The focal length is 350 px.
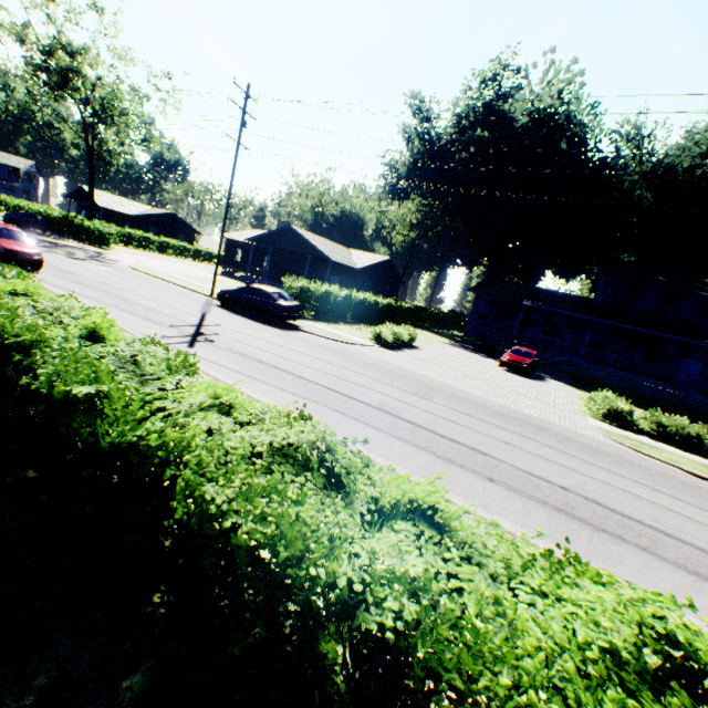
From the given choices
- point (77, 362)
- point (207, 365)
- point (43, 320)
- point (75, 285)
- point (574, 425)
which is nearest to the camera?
point (77, 362)

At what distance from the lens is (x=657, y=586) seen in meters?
5.09

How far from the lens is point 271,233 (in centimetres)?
3503

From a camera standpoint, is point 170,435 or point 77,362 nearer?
point 170,435

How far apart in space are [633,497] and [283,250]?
36.6 meters

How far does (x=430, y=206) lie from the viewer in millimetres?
53188

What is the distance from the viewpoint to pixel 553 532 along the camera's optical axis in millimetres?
5777

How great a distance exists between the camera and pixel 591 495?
298 inches

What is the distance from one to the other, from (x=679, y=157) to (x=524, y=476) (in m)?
68.1

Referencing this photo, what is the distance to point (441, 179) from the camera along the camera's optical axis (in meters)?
47.3

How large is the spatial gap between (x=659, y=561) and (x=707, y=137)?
2416 inches

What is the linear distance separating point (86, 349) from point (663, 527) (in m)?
10.0

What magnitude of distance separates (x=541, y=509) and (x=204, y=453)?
639cm

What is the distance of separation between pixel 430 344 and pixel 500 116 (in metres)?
34.6

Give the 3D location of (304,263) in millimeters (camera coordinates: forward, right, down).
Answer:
(39406, -5480, -10036)

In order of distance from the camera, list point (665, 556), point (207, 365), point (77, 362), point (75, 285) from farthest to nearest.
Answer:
point (75, 285)
point (207, 365)
point (665, 556)
point (77, 362)

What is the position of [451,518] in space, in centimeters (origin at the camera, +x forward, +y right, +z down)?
(225, 62, 104)

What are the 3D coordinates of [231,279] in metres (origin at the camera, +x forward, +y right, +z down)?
(39.84, -13.76, -8.40)

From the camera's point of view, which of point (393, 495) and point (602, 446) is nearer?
point (393, 495)

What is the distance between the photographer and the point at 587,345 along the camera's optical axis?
1227 inches

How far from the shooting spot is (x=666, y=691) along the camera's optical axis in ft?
5.49

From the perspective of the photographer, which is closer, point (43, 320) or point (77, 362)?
point (77, 362)

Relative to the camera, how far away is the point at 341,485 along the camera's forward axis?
266cm
